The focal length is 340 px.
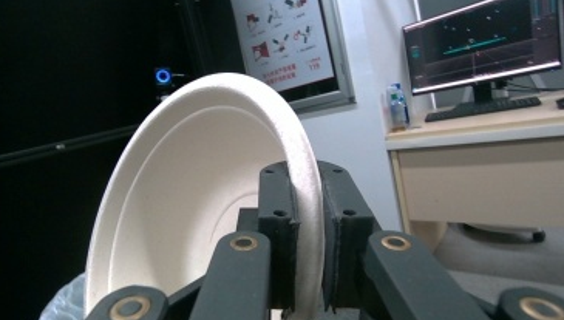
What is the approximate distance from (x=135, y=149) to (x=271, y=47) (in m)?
1.594

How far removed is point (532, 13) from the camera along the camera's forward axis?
55.79 inches

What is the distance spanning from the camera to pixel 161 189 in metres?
0.203

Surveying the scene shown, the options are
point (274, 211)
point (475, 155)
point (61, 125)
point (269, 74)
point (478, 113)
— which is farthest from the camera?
point (269, 74)

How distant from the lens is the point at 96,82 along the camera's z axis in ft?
4.277

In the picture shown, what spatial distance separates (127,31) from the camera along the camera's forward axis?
1.406 m

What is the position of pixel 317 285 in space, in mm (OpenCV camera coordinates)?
(9, 32, 84)

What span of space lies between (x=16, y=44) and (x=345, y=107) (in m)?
1.286

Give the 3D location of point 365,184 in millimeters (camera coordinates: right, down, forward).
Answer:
(404, 121, 1639)

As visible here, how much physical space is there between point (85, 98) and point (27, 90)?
189 millimetres

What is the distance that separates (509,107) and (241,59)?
119.7 centimetres

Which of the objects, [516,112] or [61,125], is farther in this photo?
[516,112]

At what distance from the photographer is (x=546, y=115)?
4.003 feet

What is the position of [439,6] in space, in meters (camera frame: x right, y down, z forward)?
(0.893, -0.867, 1.939)

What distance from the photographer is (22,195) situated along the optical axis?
1.102 meters

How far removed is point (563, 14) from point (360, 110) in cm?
84.5

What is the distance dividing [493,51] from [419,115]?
0.416 metres

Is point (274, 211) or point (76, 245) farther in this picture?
point (76, 245)

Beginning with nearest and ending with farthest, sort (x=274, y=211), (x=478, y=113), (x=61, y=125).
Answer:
(x=274, y=211)
(x=61, y=125)
(x=478, y=113)

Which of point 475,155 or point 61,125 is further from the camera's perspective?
point 475,155

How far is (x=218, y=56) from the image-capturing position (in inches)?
62.94

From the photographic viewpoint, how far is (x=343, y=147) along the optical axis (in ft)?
5.386

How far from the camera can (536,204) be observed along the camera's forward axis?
126.9 centimetres
